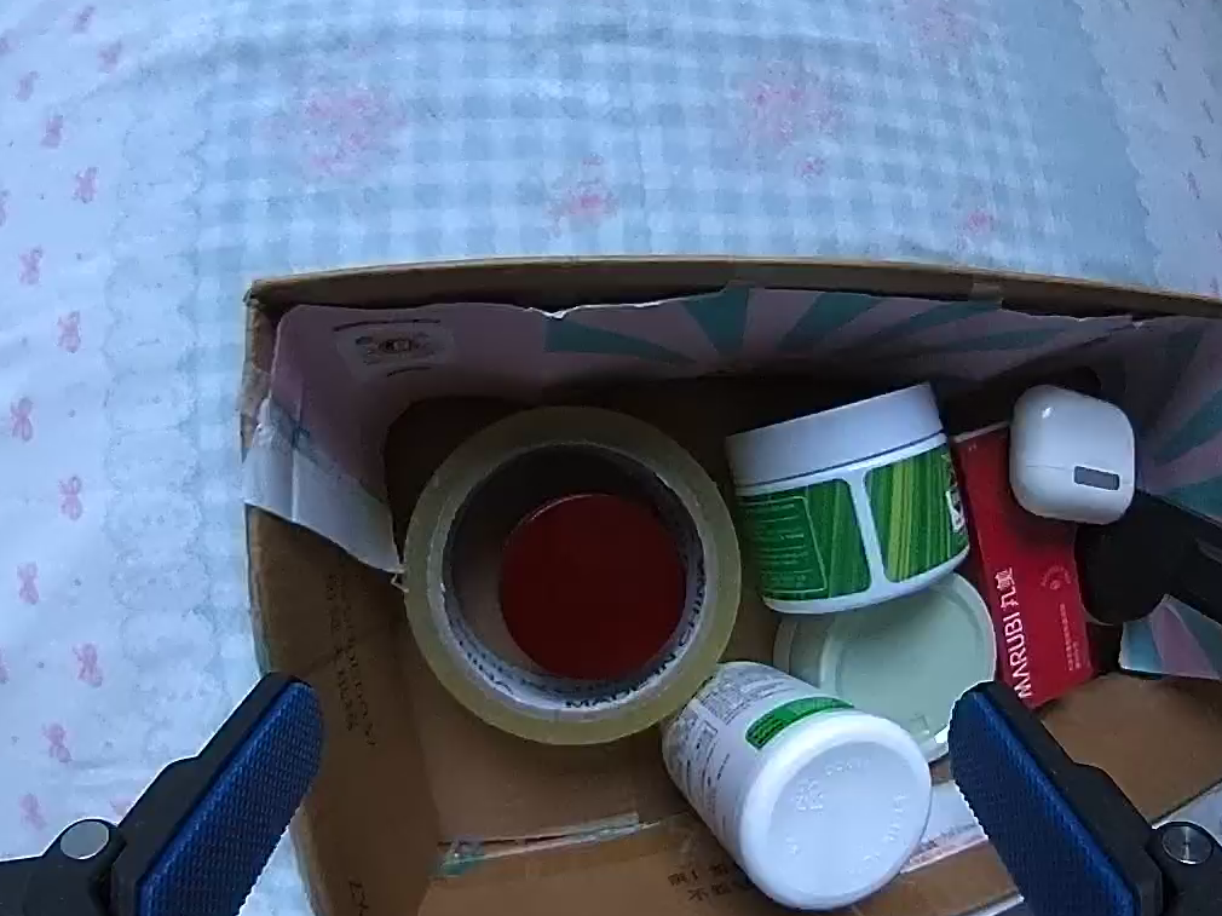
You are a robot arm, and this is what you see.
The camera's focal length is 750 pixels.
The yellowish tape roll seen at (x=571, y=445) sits 21.0 centimetres from the camera.
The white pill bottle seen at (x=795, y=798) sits 14.8 centimetres from the camera.
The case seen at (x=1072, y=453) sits 21.3 centimetres from the camera.
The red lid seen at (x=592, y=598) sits 20.4 centimetres from the camera.
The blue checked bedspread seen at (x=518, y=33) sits 24.9 centimetres from the camera.
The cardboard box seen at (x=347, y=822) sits 15.3 centimetres from the camera.
